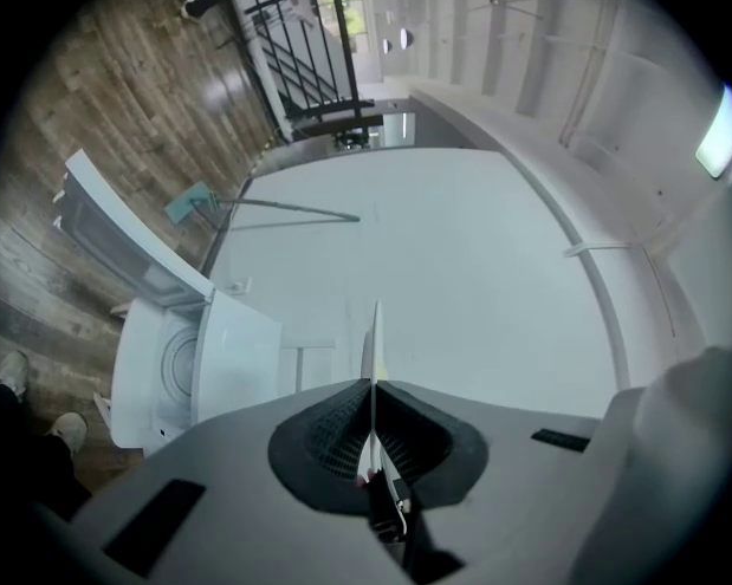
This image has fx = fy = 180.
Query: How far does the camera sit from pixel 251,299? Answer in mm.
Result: Roughly 704 millimetres from the viewpoint.
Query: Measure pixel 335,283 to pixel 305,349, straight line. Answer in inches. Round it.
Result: They're about 11 inches apart.
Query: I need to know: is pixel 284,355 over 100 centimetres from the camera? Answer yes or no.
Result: No
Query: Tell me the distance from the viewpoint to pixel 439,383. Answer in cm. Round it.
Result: It's 50 centimetres away.
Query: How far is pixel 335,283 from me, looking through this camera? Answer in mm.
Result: 689 millimetres, roughly.
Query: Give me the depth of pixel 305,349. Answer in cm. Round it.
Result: It's 57 centimetres away.
